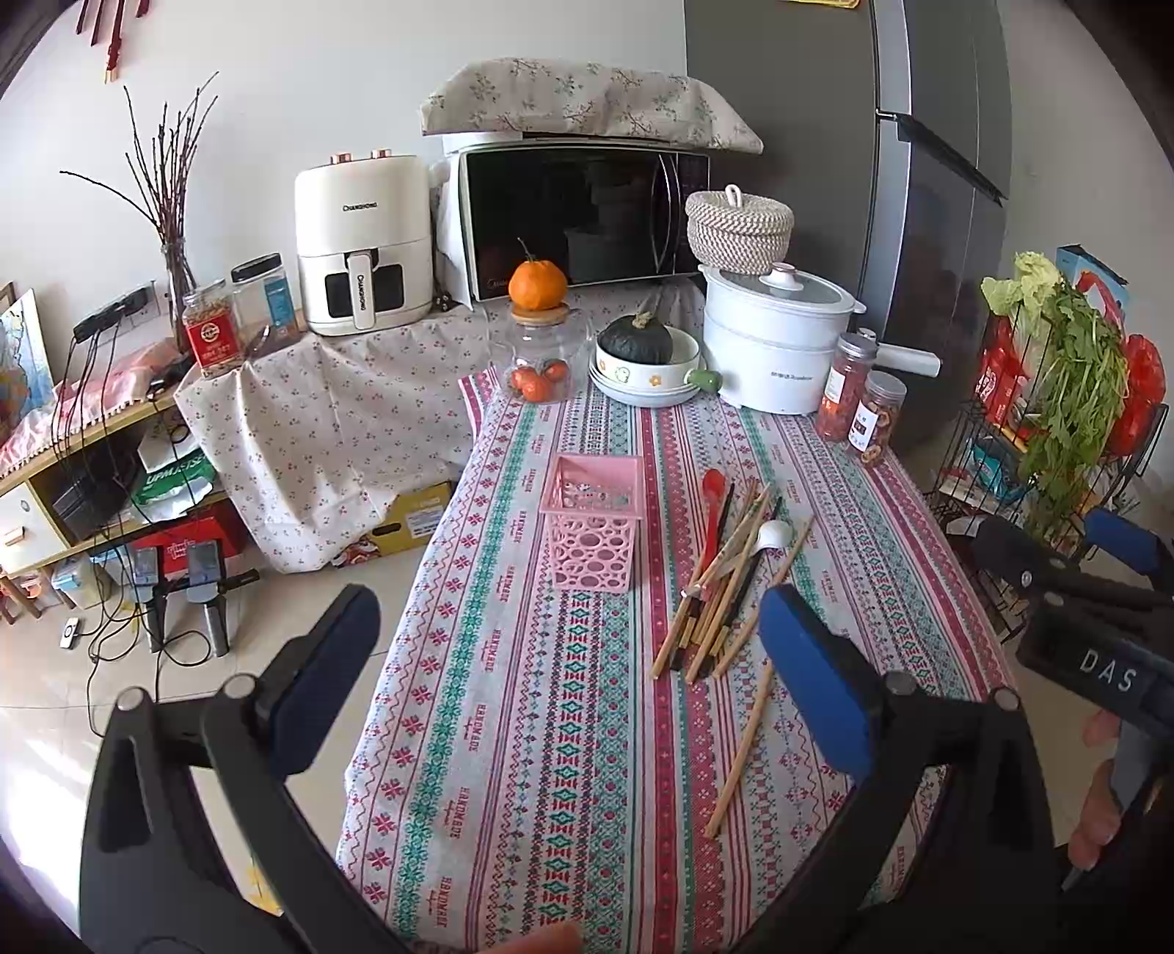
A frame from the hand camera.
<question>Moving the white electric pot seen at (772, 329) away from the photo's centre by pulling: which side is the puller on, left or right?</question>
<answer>Right.</answer>
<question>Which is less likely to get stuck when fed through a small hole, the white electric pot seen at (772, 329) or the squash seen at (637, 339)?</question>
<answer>The squash.</answer>
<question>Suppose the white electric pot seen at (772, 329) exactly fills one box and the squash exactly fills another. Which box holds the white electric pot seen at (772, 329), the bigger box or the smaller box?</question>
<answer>The bigger box.</answer>
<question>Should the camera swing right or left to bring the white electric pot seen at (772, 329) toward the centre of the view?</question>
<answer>Right.</answer>
